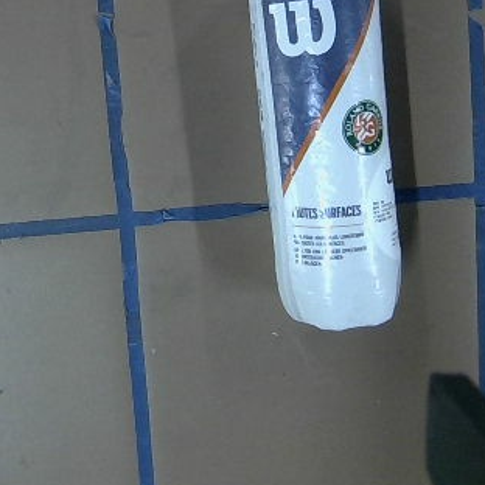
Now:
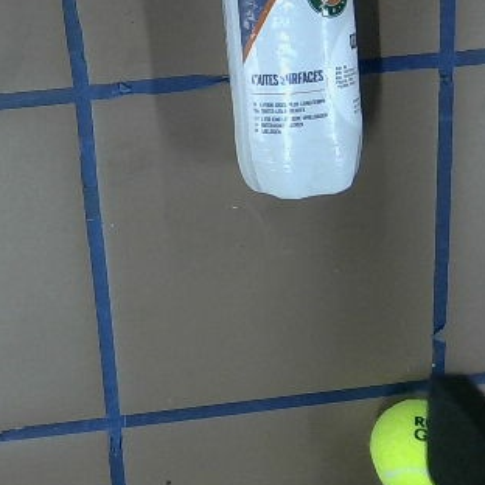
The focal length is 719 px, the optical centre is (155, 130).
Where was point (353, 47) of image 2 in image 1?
[389, 182]
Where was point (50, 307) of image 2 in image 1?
[90, 432]
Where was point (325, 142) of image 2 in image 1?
[365, 274]
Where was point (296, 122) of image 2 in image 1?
[335, 254]
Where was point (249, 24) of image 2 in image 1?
[288, 159]
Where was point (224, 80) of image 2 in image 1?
[264, 208]
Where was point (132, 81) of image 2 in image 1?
[175, 209]
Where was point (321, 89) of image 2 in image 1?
[359, 223]
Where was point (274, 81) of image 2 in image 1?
[313, 215]
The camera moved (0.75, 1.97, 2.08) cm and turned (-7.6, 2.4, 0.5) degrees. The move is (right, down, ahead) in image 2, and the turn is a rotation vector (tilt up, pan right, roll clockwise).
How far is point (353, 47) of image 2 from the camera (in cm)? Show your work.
In image 1: (389, 182)
Lens distortion: small
Without the rotation = (389, 182) rotated by (7.6, -2.4, -0.5) degrees = (356, 85)
Shift in y = 85 − 47 = 38 px
Pixels from centre = 85 − 130 = -45 px
Depth = (focal length × move down − pixels from centre × move ahead) / shift = (719 × 1.97 − (-45) × 2.08) / 38 = (1416.43 − (-93.6)) / 38 = 1510.03 / 38 = 39.7 cm
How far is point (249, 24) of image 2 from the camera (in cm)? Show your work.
In image 1: (288, 159)
Lens distortion: small
Without the rotation = (288, 159) rotated by (7.6, -2.4, -0.5) degrees = (257, 63)
Shift in y = 63 − 24 = 39 px
Pixels from centre = 63 − 130 = -67 px
Depth = (focal length × move down − pixels from centre × move ahead) / shift = (719 × 1.97 − (-67) × 2.08) / 39 = (1416.43 − (-139.36)) / 39 = 1555.79 / 39 = 39.9 cm
